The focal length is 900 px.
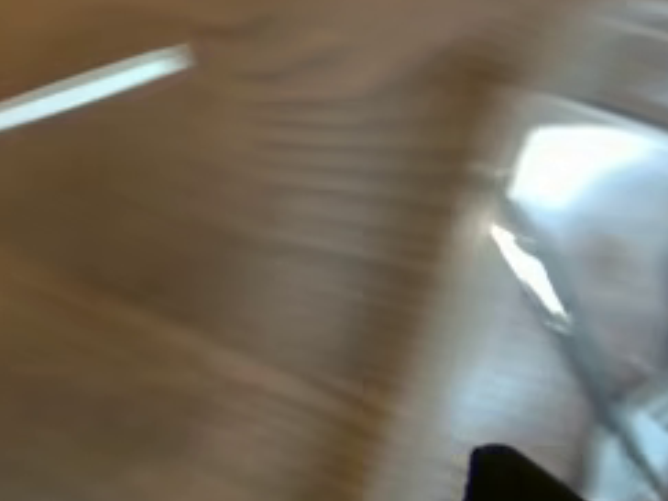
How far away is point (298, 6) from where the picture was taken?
339 millimetres

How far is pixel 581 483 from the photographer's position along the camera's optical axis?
35.7cm

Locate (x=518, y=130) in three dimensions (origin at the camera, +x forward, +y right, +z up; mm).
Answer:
(349, 68, 46)

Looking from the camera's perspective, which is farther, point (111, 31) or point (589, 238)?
point (589, 238)

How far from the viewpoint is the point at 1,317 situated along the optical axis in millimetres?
332

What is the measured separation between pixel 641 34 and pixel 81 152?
217 mm

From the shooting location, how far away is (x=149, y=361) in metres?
0.339

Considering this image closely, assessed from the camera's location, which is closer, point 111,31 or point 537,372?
point 111,31

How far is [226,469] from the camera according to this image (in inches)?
13.52

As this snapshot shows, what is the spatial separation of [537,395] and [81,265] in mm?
178

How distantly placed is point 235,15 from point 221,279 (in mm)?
101

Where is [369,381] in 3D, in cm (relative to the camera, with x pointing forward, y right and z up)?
(34.7, 1.2, -4.8)

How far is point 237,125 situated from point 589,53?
13.6 cm

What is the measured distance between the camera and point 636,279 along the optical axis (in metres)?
0.356

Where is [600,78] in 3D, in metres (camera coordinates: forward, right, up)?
(0.351, 0.099, 0.066)

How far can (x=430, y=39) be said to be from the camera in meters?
0.345

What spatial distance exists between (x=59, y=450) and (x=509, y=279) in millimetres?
182

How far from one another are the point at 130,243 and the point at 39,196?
0.130 ft

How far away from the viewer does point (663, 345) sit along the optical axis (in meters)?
0.358

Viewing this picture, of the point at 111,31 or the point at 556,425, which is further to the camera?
the point at 556,425

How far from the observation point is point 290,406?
0.345 meters
